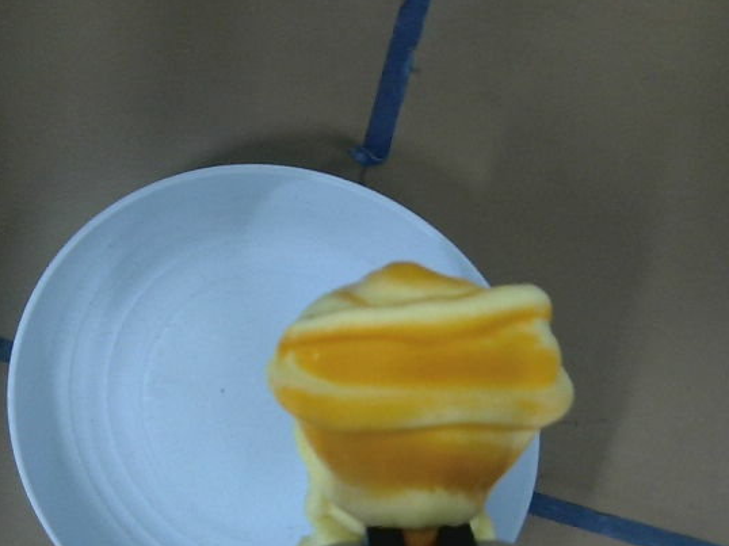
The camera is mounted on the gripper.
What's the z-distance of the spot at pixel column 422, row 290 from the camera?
It's 143 millimeters away.
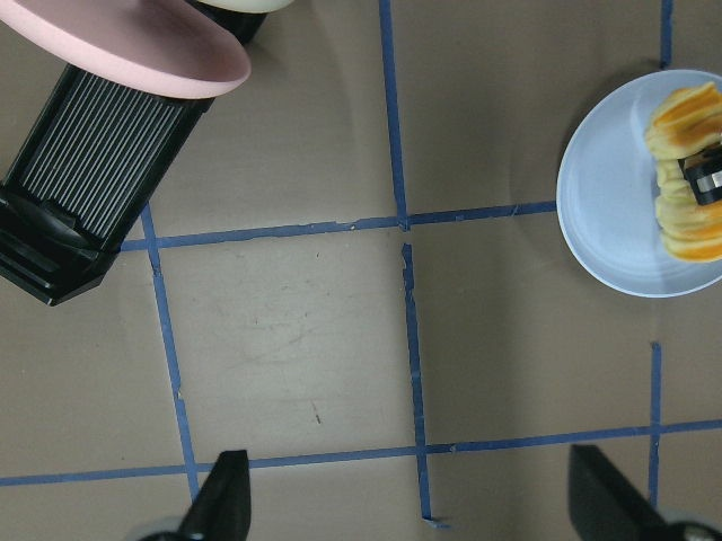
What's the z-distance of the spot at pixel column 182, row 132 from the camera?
It's 459 millimeters away.
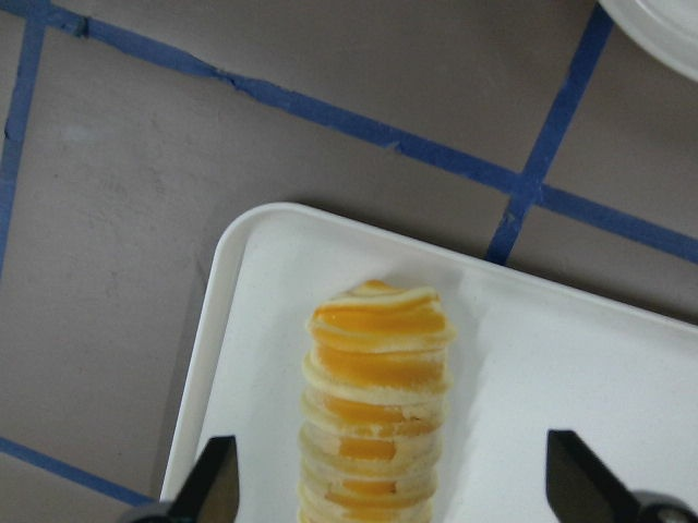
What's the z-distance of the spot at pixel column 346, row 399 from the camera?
It's 209 millimeters away.
